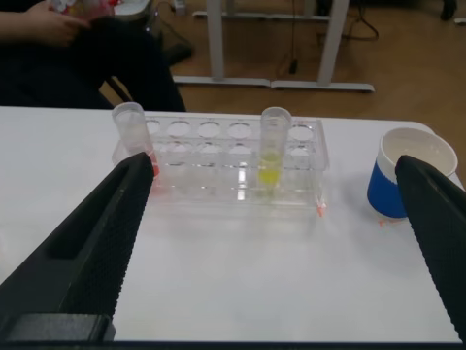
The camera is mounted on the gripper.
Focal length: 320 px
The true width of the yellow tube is 26 mm.
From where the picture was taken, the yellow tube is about 335 mm away.
